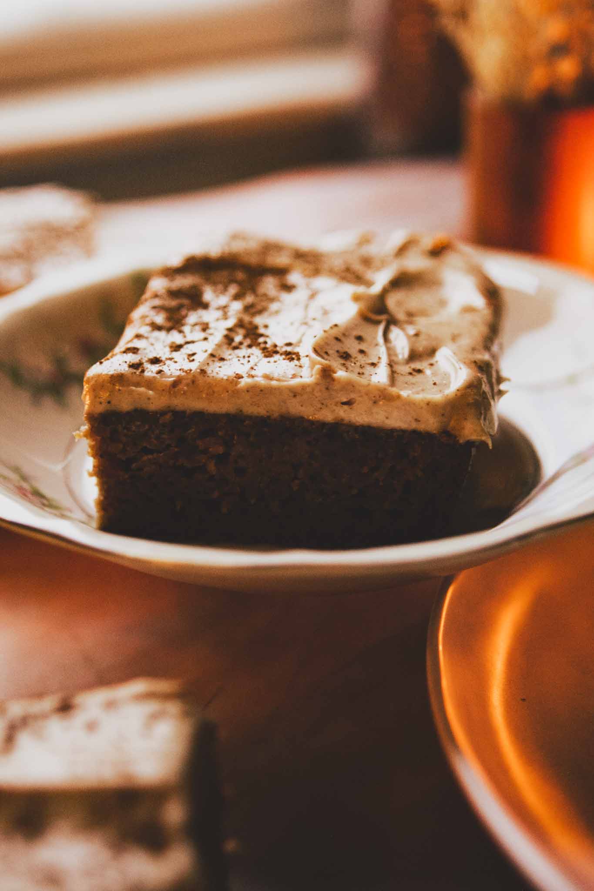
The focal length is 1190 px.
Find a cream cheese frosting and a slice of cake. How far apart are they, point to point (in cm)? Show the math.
Cream cheese frosting: pixel (315, 335), depth: about 20.8 cm
Slice of cake: pixel (297, 393), depth: about 19.9 cm
Gap in the image plane: about 1.1 cm
Depth gap = 20.8 - 19.9 = 0.9 cm
Total distance = sqrt(gap in the image plane^2 + depth gap^2) = sqrt(1.1^2 + 0.9^2) = 1.4 cm
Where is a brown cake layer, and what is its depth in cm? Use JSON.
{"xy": [271, 478], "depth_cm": 21.0}
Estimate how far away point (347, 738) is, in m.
0.178
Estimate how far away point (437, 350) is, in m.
0.212
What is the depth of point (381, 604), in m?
0.201
